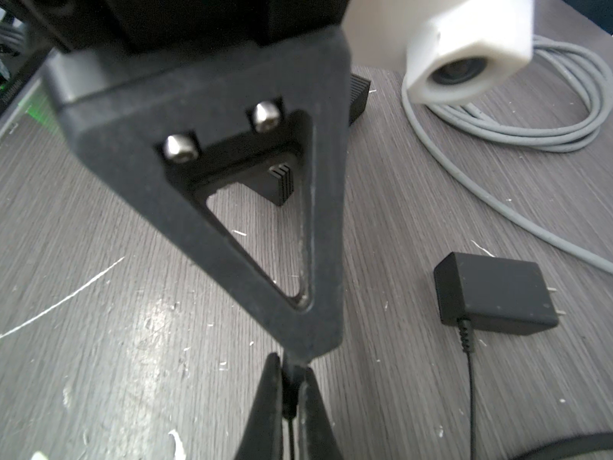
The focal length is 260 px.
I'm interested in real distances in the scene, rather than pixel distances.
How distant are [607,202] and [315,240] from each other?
11.01 inches

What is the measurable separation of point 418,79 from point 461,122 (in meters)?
0.185

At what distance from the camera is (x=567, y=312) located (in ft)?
0.534

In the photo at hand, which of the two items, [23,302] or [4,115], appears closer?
[23,302]

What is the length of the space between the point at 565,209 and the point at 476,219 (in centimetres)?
7.7

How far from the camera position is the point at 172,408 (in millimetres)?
127

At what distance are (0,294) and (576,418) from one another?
329mm

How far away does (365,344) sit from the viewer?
0.147 m

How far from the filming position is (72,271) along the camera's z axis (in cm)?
16.1

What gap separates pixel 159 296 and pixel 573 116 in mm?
411

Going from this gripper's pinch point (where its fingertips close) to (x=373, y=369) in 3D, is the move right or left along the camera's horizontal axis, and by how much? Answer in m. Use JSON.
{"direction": "right", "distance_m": 0.039}

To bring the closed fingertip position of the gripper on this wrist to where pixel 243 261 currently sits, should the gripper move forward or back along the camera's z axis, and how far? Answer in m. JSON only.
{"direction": "back", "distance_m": 0.026}

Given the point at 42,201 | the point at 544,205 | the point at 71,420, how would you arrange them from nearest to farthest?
1. the point at 71,420
2. the point at 42,201
3. the point at 544,205

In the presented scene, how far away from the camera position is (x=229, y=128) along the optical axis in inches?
2.31

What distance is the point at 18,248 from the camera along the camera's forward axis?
16.7cm

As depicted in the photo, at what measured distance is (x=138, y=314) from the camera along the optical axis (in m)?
0.150

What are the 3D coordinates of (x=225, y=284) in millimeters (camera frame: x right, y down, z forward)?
(-22, 14, 68)

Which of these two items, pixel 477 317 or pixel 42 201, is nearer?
pixel 477 317

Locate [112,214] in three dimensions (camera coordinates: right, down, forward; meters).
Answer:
(-0.140, -0.011, 0.184)

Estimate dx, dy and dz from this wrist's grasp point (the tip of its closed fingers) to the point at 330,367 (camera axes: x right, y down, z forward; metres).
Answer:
(0.015, 0.019, 0.046)

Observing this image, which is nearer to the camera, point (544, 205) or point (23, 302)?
point (23, 302)

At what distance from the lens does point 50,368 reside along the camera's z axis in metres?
0.133

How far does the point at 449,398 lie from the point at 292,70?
160 millimetres

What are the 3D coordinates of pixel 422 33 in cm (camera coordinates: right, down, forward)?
(3.9, -6.2, 8.7)

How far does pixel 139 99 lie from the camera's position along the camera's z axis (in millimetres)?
52

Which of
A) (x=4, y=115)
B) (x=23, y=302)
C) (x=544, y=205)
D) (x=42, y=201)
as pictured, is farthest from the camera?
(x=4, y=115)

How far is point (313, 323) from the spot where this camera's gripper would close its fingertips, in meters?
0.032
